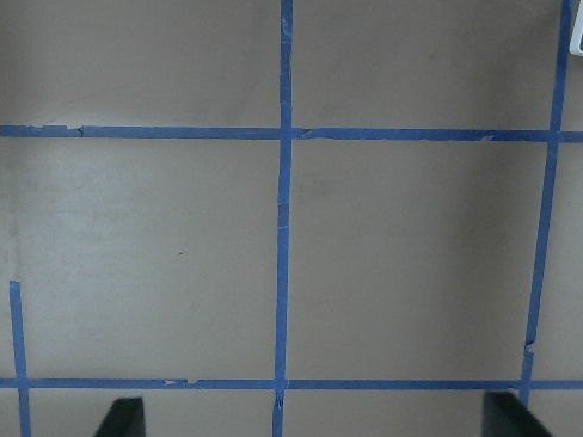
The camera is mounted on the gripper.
Tell me the distance between the camera and pixel (38, 53). [inches] Digits only.
18.2

Estimate how far from the lens pixel (330, 313) is. [inches] Digits only.
20.6

Can you tell how far pixel (16, 408) is from the camera (inches)? Digits only.
20.8

what is distance of pixel (492, 42) to the camera
[inches] Digits only.
19.0

How far from pixel (333, 123) is pixel (16, 408) (inches)? Digits only.
16.0

